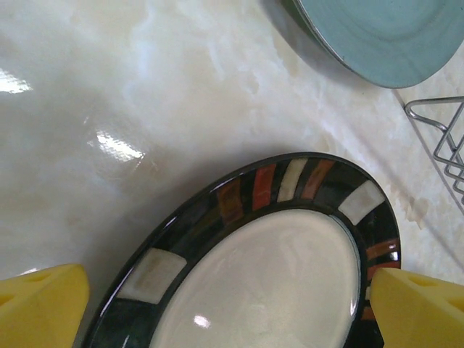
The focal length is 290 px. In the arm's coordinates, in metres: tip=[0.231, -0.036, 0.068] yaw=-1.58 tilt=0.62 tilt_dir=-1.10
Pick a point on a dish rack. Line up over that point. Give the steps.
Dish rack: pixel (450, 163)
Where the gripper would land: (185, 242)
Offset right in the image ≈ 0.219 m
Offset up in the image ≈ 0.021 m
Image right, in the arm's axes = (cos(yaw), sin(yaw)) = (cos(-1.58), sin(-1.58)) = (-0.009, -1.000)
Image up, in the arm's axes = (-sin(yaw), cos(yaw)) = (1.000, -0.009)
Move = offset right × image right + offset up × image up = 0.219 × (-0.009, -1.000) + 0.021 × (1.000, -0.009) = (0.019, -0.219) m
New position = tip + move = (0.231, -0.036) + (0.019, -0.219) = (0.250, -0.255) m
Distance to move = √(0.019² + (-0.219)²) = 0.220 m
Already lined up (within 0.02 m)? 0.220 ≥ 0.02, so no
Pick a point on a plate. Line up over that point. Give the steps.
Plate: pixel (280, 246)
Where the gripper would land: (185, 242)
Offset right in the image ≈ 0.066 m
Offset up in the image ≈ -0.020 m
Image right, in the arm's axes = (cos(yaw), sin(yaw)) = (cos(-1.58), sin(-1.58)) = (-0.009, -1.000)
Image up, in the arm's axes = (-sin(yaw), cos(yaw)) = (1.000, -0.009)
Move = offset right × image right + offset up × image up = 0.066 × (-0.009, -1.000) + (-0.020) × (1.000, -0.009) = (-0.021, -0.066) m
New position = tip + move = (0.231, -0.036) + (-0.021, -0.066) = (0.210, -0.102) m
Distance to move = √((-0.021)² + (-0.066)²) = 0.069 m
Already lined up (within 0.02 m)? 0.069 ≥ 0.02, so no
